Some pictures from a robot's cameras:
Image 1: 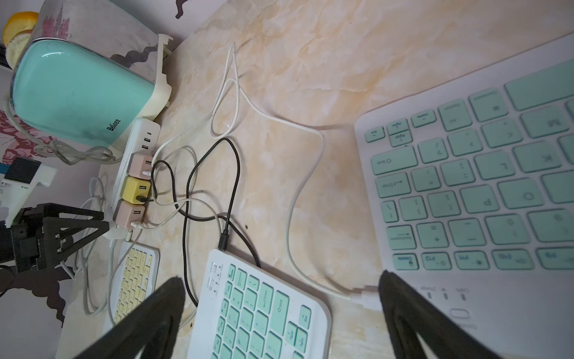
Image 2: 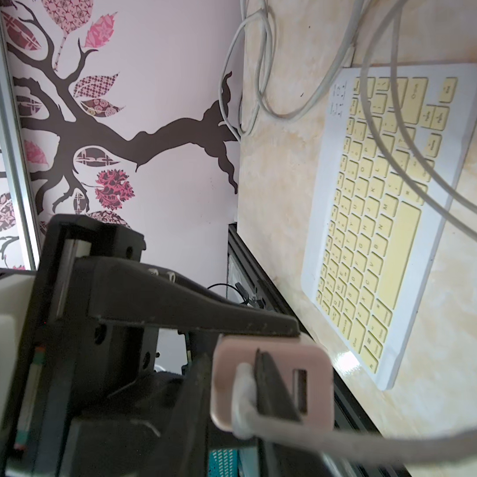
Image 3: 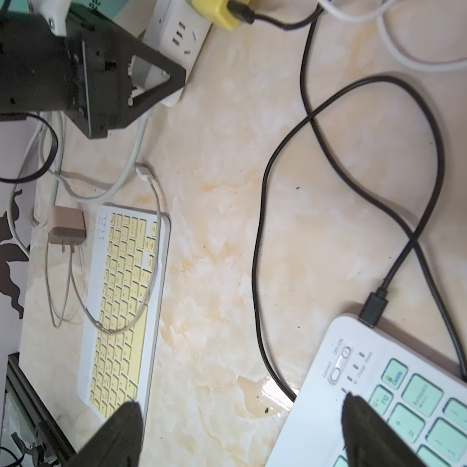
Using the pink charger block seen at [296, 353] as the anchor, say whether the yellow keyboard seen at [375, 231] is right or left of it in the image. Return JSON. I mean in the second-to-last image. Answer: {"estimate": "right"}
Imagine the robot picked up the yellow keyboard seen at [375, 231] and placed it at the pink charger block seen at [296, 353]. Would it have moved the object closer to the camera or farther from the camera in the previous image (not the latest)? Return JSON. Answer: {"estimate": "closer"}
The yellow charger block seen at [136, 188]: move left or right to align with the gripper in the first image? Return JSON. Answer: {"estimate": "right"}
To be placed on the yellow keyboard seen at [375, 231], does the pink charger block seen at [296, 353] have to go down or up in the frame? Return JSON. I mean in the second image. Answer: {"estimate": "up"}
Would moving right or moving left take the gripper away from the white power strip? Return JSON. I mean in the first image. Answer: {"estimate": "right"}
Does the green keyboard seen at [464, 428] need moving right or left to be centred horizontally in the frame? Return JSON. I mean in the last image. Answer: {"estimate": "left"}
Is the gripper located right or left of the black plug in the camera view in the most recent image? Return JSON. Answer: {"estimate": "left"}
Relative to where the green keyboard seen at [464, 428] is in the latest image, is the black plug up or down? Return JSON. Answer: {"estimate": "up"}
